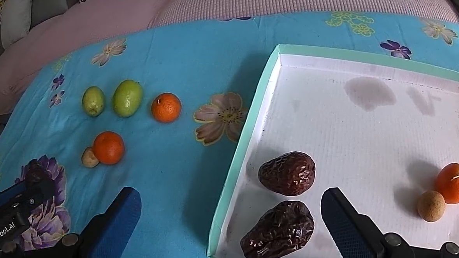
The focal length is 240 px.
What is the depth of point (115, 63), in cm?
37.9
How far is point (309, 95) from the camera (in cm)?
24.2
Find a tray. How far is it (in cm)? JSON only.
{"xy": [378, 122], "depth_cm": 20.4}
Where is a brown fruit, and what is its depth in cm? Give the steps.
Position in the image: (289, 173)
Edges: (263, 185), (315, 165)
Size in pixels = √((315 − 263)² + (185 − 165)²) = 56 px
Real size ≈ 4.3 cm
Depth = focal length × real size / size in pixels = 240 × 4.3 / 56 = 18.4 cm
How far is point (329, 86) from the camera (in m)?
0.243
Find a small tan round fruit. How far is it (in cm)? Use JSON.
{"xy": [88, 159], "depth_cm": 24.8}
